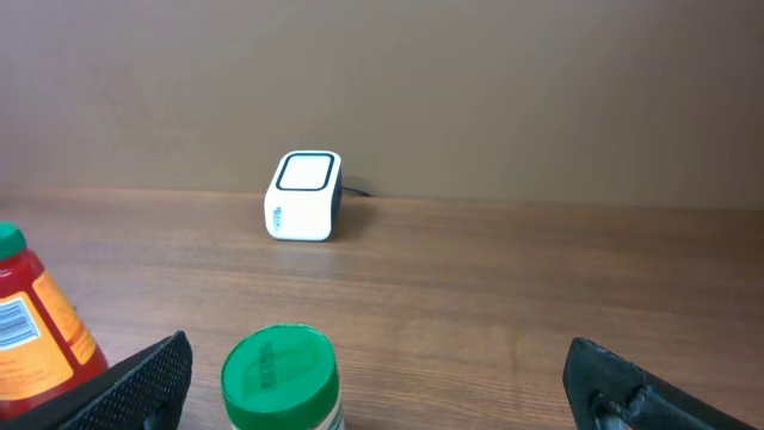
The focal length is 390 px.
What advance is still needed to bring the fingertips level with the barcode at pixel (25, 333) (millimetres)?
112
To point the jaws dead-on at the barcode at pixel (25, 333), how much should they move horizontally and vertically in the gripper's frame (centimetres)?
22 left, 10 down
